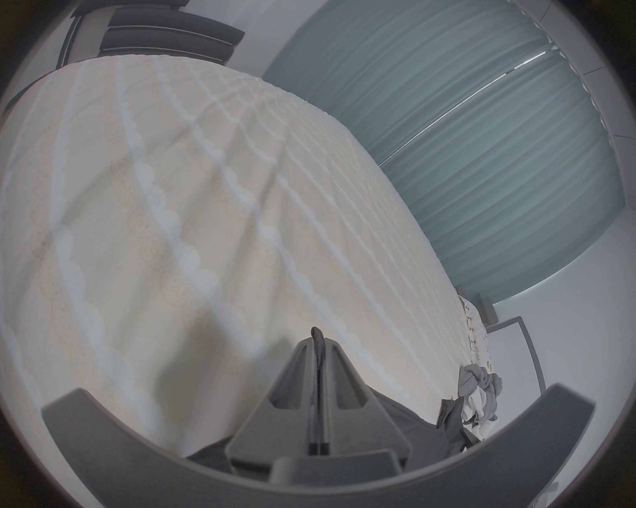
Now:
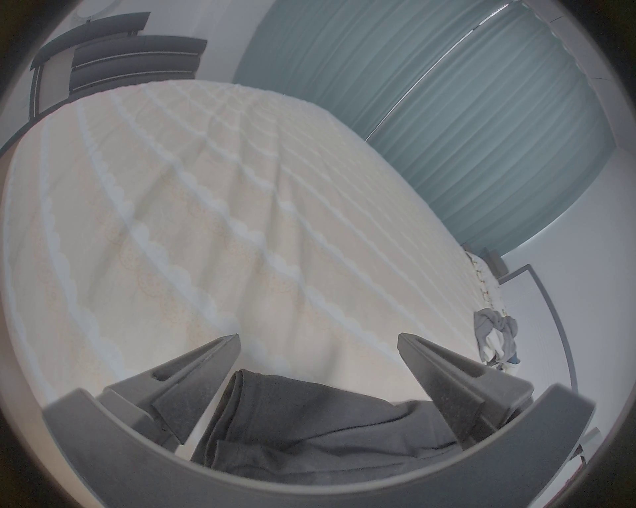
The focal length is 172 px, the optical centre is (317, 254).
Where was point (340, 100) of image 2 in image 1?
[362, 120]
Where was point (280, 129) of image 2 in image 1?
[290, 133]
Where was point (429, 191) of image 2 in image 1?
[433, 228]
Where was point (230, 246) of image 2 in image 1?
[167, 289]
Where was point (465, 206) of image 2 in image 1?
[466, 249]
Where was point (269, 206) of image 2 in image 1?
[242, 230]
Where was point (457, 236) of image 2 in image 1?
[453, 277]
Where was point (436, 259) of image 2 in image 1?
[432, 307]
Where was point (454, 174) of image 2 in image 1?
[462, 215]
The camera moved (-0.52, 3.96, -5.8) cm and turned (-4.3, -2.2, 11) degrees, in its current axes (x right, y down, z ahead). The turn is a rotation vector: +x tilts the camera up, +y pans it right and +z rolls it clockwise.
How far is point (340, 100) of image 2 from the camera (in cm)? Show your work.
Same point in image 1: (362, 120)
Lens distortion: too large to triangulate
Depth ~ 112.7 cm
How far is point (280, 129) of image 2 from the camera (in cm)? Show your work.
Same point in image 1: (290, 133)
Lens distortion: too large to triangulate
Depth ~ 35.2 cm
